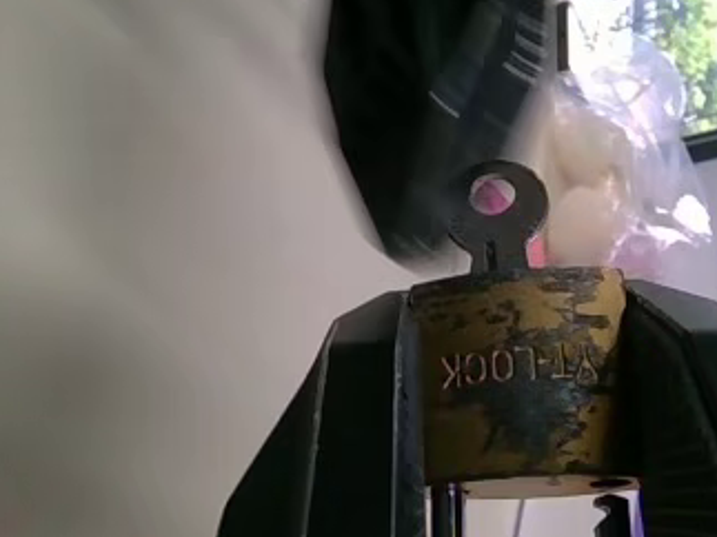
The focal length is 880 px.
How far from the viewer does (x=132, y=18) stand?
9.22 inches

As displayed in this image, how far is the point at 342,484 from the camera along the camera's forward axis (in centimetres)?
6.6

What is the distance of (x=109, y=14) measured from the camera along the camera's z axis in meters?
0.226

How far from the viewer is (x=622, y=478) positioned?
85 millimetres

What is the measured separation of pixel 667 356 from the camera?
0.077 metres

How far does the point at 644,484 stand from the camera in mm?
84

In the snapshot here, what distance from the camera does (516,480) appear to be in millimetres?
85

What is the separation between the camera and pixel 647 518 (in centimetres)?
8.3
